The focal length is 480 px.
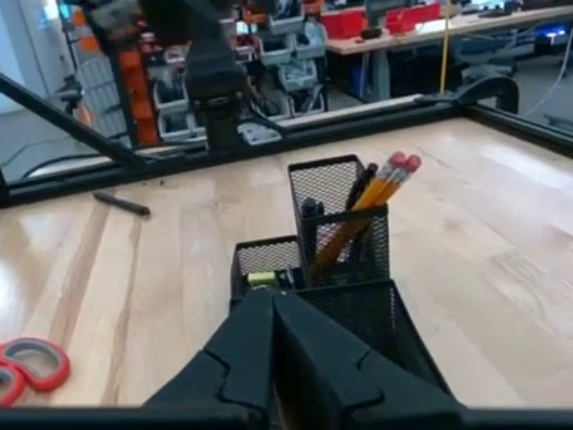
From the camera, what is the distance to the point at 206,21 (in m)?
0.33

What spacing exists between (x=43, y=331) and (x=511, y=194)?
457mm

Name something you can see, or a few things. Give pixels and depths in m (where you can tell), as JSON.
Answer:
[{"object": "black mesh organizer", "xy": [353, 292]}, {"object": "black pen", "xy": [121, 204], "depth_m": 0.601}]

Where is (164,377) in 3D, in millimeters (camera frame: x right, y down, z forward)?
(-83, 111, 318)

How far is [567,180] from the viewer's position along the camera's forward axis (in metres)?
0.52

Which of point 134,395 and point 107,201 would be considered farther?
point 107,201

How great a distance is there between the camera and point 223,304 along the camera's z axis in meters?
0.39

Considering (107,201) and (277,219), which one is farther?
(107,201)

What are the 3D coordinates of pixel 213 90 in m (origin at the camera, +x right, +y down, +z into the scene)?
(-0.104, -0.176, 0.675)

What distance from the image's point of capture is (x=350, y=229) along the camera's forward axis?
0.30 metres

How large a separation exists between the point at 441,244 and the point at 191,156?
39.6 cm

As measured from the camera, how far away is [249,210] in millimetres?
552

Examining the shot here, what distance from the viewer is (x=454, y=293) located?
37.1 centimetres

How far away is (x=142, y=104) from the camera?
7.114 feet

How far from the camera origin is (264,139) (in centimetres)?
72.3

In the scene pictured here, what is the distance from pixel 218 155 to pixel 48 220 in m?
0.26

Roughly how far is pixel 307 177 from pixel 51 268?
29.3 cm

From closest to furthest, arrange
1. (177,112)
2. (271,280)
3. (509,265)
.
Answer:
(271,280) < (509,265) < (177,112)
